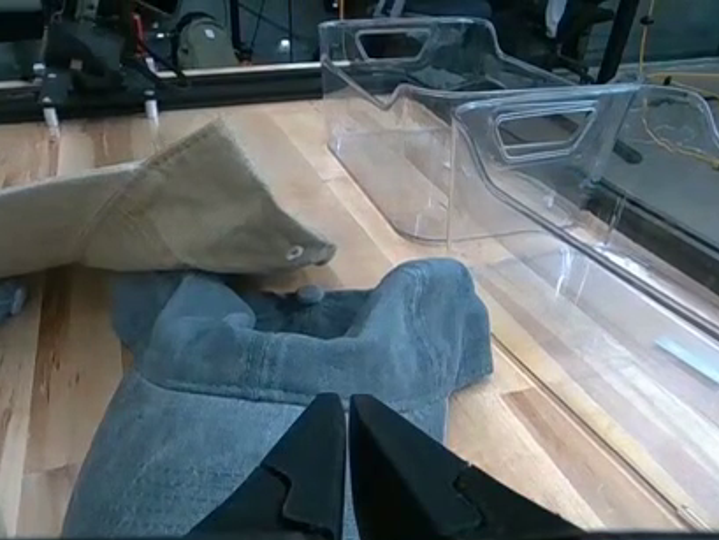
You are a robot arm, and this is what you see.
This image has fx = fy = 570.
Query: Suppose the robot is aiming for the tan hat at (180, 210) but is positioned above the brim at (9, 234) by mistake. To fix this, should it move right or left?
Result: right
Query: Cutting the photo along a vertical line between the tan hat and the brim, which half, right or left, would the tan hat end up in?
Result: right
